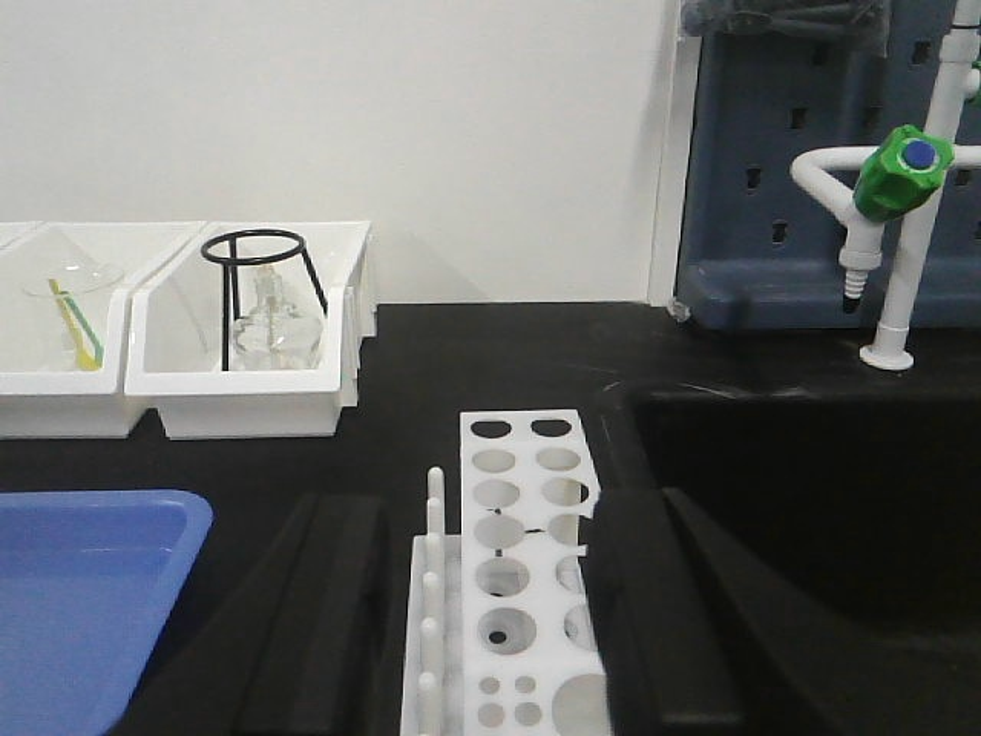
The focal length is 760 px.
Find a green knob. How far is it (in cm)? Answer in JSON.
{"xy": [905, 172], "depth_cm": 42.4}
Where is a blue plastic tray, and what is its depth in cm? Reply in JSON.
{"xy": [97, 563], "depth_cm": 46.5}
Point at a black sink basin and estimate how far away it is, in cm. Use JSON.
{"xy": [825, 517], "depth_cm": 68.8}
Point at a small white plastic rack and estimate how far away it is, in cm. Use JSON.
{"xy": [203, 402], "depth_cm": 56.8}
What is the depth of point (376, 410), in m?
0.63
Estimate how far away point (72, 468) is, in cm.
56.1
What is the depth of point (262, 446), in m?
0.58
